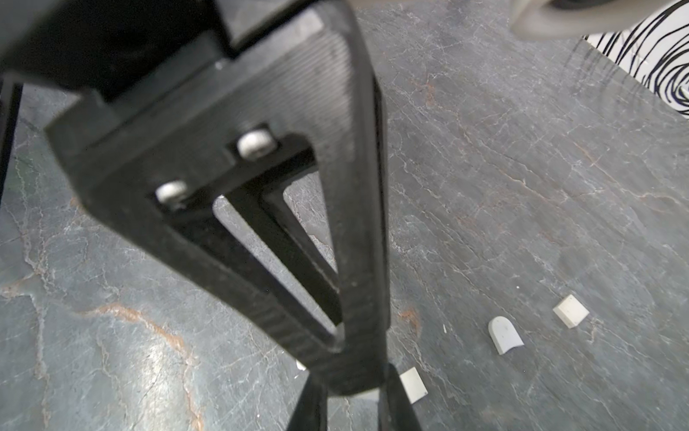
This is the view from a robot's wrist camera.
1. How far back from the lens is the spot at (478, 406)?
7.4 in
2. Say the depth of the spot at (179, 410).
7.1 in
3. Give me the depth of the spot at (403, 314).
8.5 in
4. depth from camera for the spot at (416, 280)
9.0 in
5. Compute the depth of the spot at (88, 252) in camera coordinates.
8.9 in
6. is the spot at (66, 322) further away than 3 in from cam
yes
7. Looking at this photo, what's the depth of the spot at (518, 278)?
9.2 in
